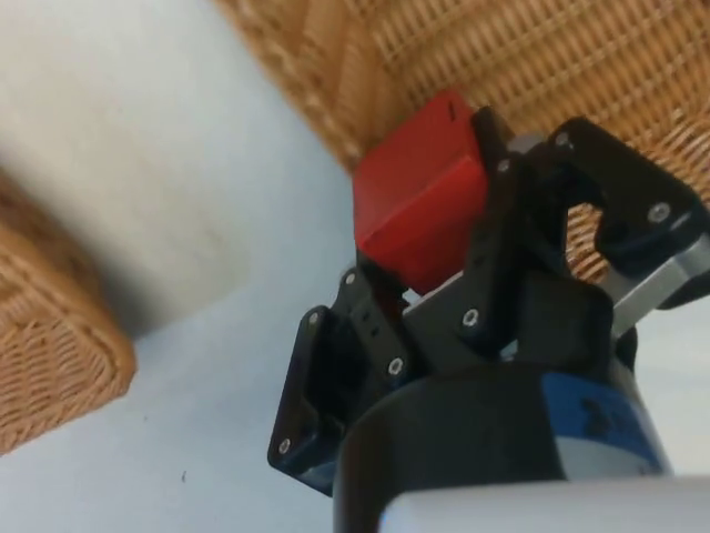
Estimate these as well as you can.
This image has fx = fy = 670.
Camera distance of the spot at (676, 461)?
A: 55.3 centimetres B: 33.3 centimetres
A
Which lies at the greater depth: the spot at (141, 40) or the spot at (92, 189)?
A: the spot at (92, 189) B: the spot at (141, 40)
A
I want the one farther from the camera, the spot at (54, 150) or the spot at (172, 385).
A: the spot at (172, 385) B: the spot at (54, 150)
A
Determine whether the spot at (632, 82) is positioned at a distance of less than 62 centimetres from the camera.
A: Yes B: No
A
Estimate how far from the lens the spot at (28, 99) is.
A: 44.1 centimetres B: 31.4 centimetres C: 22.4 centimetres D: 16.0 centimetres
B
